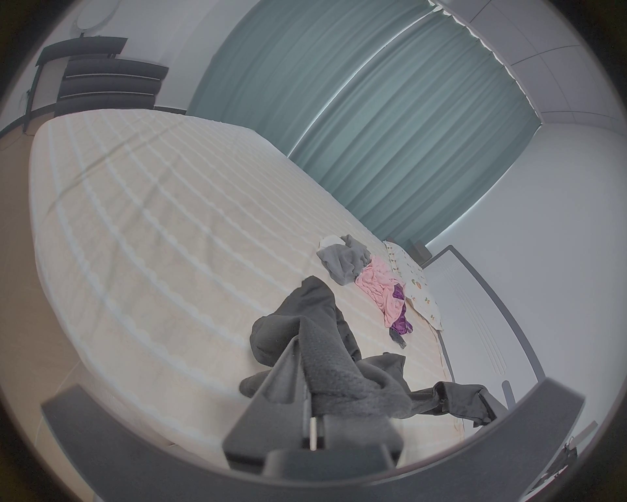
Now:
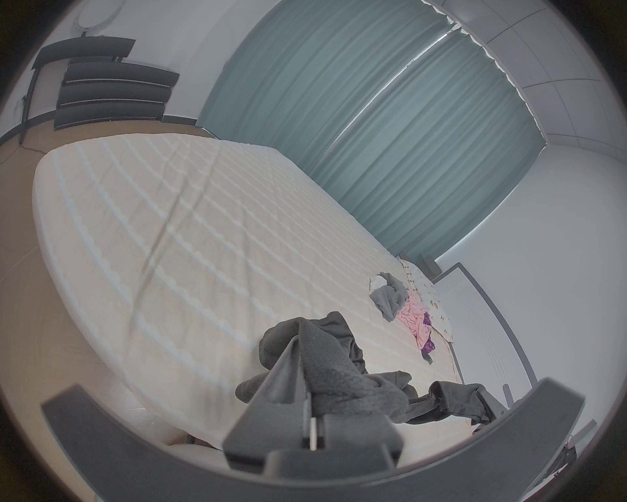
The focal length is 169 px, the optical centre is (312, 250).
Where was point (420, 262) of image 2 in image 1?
[409, 247]
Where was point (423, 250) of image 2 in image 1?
[412, 235]
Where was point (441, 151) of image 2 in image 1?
[425, 127]
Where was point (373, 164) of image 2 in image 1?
[353, 143]
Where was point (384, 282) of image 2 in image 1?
[340, 242]
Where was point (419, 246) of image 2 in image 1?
[408, 231]
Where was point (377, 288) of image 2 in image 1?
[327, 246]
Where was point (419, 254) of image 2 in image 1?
[408, 239]
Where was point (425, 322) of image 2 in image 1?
[396, 295]
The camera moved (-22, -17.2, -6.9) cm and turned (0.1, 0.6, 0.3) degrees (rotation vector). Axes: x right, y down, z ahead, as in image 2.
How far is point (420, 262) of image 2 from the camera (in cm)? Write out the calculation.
Match in image 1: (409, 247)
Lens distortion: too large to triangulate
Depth by eye ≈ 178.1 cm
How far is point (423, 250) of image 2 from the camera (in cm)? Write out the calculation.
Match in image 1: (412, 235)
Lens distortion: too large to triangulate
Depth by eye ≈ 175.2 cm
